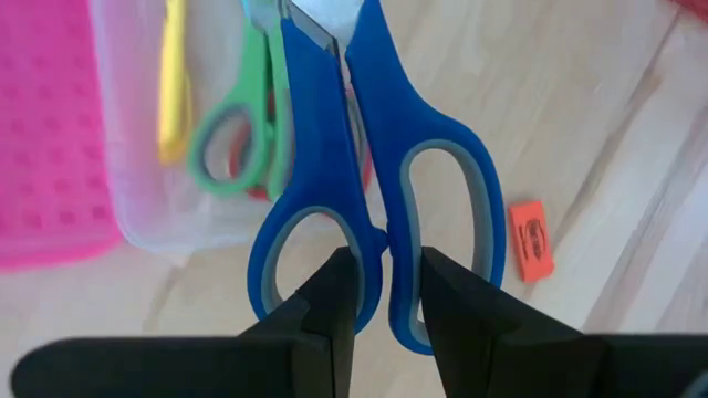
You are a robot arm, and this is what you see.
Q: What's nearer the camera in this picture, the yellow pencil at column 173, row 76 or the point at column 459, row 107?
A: yellow pencil at column 173, row 76
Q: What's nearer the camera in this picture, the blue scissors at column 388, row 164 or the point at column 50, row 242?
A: blue scissors at column 388, row 164
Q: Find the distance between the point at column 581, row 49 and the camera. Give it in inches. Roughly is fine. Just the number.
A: 9
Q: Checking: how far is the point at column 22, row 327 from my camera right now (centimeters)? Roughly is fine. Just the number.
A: 19
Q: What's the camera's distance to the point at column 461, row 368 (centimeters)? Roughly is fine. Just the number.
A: 7
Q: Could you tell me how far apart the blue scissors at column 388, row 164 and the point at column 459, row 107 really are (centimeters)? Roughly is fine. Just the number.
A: 15
